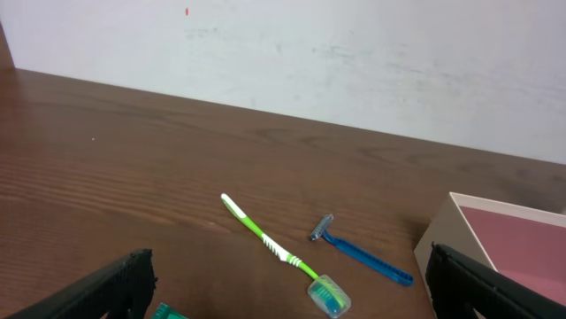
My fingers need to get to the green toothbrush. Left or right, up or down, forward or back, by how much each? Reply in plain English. 1.6 inches to the right, 6.0 inches down and 4.2 inches forward, relative to the hand.
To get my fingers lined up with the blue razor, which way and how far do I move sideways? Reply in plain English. Just about 2.8 inches to the right.
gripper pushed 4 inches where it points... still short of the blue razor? Yep.
